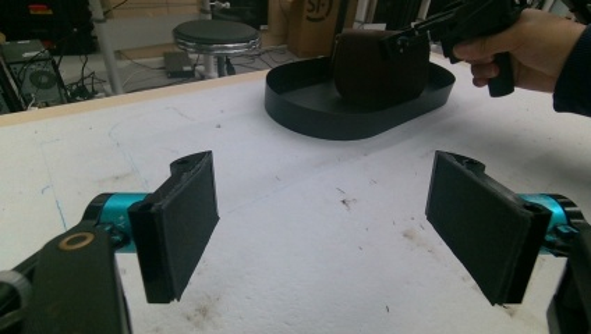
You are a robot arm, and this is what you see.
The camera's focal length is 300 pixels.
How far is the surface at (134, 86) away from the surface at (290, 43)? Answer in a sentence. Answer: The distance of the surface at (134, 86) from the surface at (290, 43) is about 1437 mm.
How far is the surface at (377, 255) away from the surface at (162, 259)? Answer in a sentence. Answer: The distance of the surface at (377, 255) from the surface at (162, 259) is about 157 mm.
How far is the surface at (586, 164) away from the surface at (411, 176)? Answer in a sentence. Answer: The distance of the surface at (586, 164) from the surface at (411, 176) is about 208 mm.
